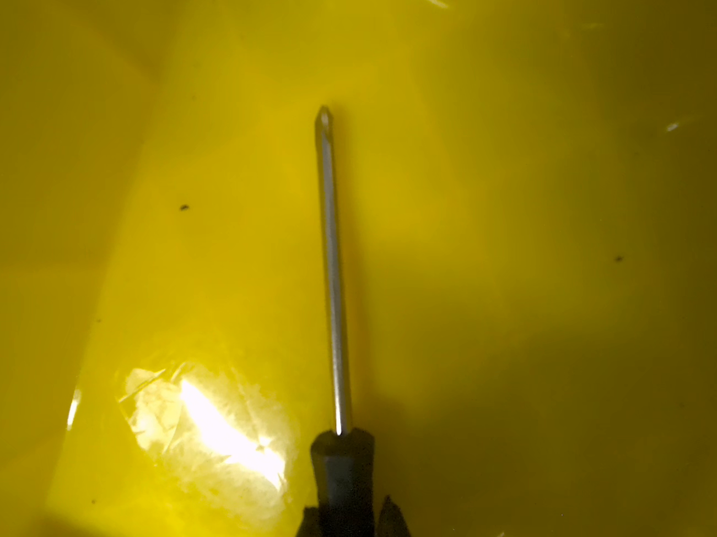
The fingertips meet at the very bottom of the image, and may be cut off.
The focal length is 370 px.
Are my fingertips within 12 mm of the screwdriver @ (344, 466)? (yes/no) no
